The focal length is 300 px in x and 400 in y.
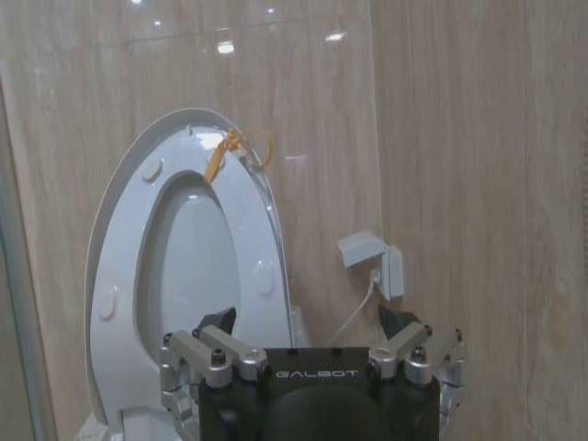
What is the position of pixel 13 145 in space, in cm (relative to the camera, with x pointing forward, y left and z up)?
(85.1, 82.1, 17.1)

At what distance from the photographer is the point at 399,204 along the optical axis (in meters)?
0.815

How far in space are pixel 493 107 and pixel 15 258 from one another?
3.959 ft

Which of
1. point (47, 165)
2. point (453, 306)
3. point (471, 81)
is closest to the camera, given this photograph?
point (471, 81)

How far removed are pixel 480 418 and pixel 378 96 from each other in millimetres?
656

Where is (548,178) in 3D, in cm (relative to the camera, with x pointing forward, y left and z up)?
(34.5, -29.4, 4.0)

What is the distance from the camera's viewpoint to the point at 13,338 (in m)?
0.850

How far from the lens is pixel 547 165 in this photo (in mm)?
345

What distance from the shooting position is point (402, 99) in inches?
29.10

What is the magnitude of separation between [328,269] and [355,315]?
0.129 meters

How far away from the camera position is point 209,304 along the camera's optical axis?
612mm

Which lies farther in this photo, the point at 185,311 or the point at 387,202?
the point at 387,202

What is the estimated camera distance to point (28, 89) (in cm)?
84.0

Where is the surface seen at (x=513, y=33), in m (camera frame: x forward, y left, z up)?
(0.382, -0.280, 0.186)

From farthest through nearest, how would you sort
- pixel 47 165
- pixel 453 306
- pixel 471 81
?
pixel 47 165 → pixel 453 306 → pixel 471 81

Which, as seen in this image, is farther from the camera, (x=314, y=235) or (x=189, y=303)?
(x=314, y=235)

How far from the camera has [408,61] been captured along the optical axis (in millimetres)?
695

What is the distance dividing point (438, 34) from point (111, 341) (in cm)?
74.6

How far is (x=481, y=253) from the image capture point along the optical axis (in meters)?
0.480

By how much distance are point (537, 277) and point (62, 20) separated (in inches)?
46.02

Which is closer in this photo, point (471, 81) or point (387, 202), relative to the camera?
point (471, 81)

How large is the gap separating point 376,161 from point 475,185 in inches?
16.66

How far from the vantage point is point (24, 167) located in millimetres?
857
